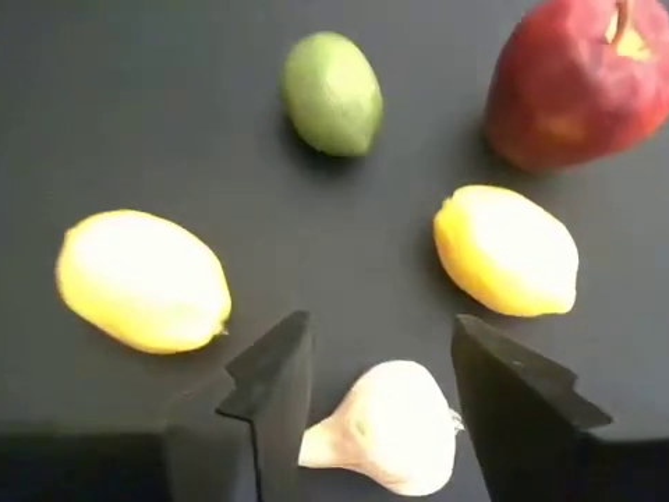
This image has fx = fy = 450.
- If you stood behind the camera looking the way it points, which hand would be on the side of the red apple: right or left?
- Right.
- Suppose a haze effect is added that grows stronger toward the top of the picture; which of the red apple or the lemon looks hazier?
- The red apple.
- Going to the red apple and then back again, does the gripper move leftward first, in the camera's view?
- No.
